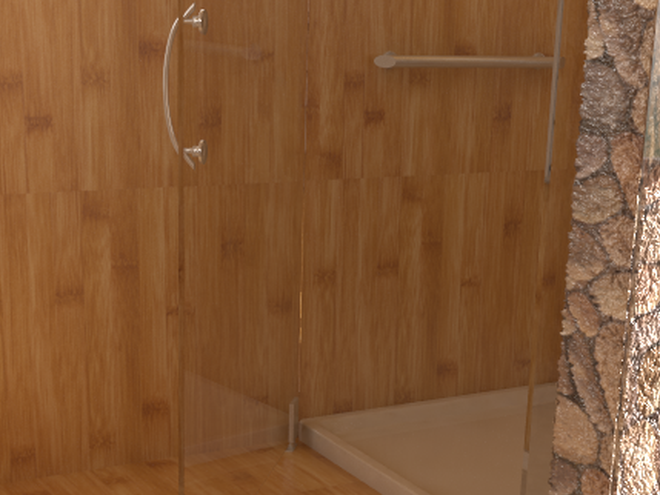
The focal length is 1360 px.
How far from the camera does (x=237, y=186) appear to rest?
8.79 ft

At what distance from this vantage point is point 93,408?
10.4 ft

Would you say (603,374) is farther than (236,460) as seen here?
No

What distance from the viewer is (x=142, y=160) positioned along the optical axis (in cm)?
312

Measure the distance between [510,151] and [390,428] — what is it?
79cm

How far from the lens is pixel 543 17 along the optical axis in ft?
11.7

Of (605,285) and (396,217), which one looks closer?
(605,285)

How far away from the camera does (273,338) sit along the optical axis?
3.07 meters

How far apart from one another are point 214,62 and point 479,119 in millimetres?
1227

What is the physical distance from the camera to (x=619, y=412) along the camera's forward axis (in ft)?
7.46

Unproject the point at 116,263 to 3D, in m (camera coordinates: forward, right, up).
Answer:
(3.13, -0.48, -0.04)

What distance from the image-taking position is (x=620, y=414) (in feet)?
7.47

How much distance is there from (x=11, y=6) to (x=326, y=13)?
2.44 ft

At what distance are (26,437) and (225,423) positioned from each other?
0.63 meters

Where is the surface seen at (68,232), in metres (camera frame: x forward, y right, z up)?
(3.07, -0.57, 0.03)

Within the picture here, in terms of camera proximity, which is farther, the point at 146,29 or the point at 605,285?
the point at 146,29

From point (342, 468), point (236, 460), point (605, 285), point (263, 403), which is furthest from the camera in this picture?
point (342, 468)

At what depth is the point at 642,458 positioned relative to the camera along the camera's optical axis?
2.32 meters

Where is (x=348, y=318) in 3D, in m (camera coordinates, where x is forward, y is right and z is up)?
(3.47, 0.05, -0.18)

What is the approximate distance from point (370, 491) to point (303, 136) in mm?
848

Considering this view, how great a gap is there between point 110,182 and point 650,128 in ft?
4.43

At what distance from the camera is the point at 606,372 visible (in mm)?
2296

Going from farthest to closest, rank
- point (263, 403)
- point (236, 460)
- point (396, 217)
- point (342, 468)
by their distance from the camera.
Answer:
point (396, 217)
point (342, 468)
point (263, 403)
point (236, 460)
